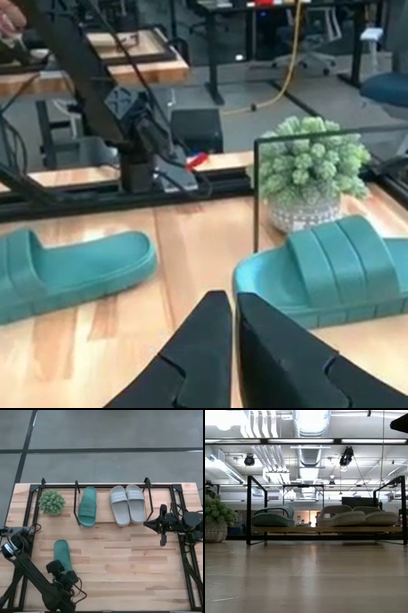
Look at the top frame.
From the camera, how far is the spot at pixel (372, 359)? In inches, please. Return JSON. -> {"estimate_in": 15.0}
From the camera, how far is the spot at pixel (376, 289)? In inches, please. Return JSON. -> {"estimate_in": 16.2}
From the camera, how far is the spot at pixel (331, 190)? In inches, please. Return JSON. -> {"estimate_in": 23.4}
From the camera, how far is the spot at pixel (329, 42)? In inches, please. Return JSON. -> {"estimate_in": 189.2}
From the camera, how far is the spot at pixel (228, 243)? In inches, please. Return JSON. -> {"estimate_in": 24.9}
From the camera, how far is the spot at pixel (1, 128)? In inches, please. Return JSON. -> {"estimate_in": 65.3}
